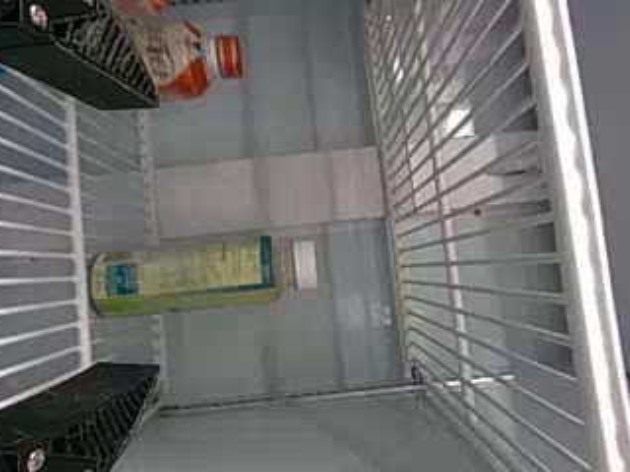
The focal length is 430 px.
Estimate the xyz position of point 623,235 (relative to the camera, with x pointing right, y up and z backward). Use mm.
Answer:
(290, 1, -399)

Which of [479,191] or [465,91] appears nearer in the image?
[465,91]

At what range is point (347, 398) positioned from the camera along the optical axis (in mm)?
444

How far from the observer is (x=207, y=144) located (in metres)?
0.52

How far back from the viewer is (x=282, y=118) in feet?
1.73

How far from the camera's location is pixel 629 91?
14.76 inches

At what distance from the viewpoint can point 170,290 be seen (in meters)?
0.33

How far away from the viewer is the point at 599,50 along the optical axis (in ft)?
1.32

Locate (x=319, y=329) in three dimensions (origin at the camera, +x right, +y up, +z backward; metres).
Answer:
(0.006, -0.111, -0.510)

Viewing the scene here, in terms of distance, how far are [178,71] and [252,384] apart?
13.65 inches

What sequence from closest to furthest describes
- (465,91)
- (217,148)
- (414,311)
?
1. (465,91)
2. (414,311)
3. (217,148)

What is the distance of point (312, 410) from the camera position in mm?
417

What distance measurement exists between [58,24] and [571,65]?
6.86 inches

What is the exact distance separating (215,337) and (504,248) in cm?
36.0

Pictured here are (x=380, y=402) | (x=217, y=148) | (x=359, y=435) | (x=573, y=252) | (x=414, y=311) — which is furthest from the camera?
(x=217, y=148)

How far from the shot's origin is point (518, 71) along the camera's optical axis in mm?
183

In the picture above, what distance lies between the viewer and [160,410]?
45.8cm

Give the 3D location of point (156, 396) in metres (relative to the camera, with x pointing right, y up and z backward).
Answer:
(-0.172, -0.174, -0.462)

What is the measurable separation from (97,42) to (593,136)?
45.2 centimetres

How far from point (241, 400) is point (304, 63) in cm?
40.5

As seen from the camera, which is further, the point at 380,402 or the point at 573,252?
the point at 380,402

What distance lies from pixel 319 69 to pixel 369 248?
23.1 cm

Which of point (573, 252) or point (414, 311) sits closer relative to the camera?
point (573, 252)
